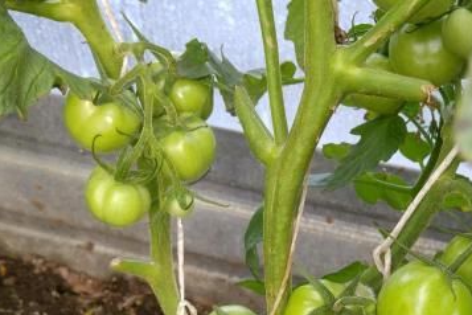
**24cm wide hole, the tomato cluster at pixel x=151, y=151 pass or not**
yes

**What's the range from the camera to the unripe tomato at pixel x=426, y=311? Tell me briefly.**
Roughly 86.5cm.

